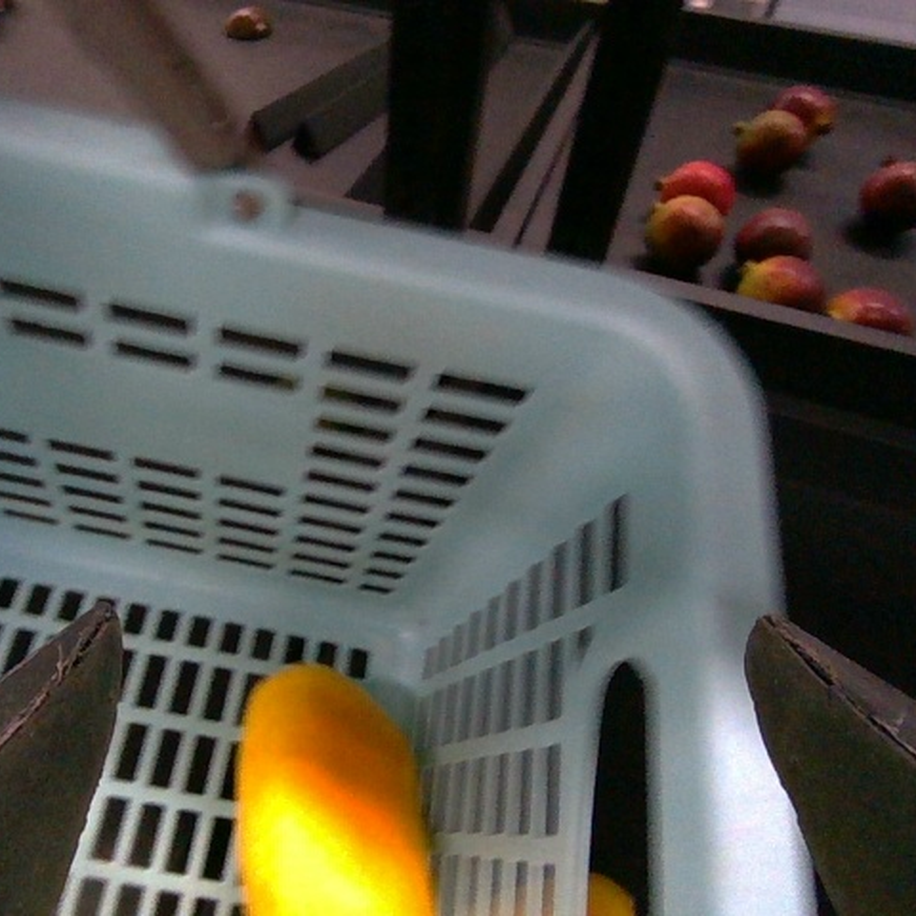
From the camera's view, relative to the basket @ x=71, y=371, the longer yellow mango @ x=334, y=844 is on the right.
The vertical direction in the picture that takes the longer yellow mango to the basket @ x=71, y=371 is up.
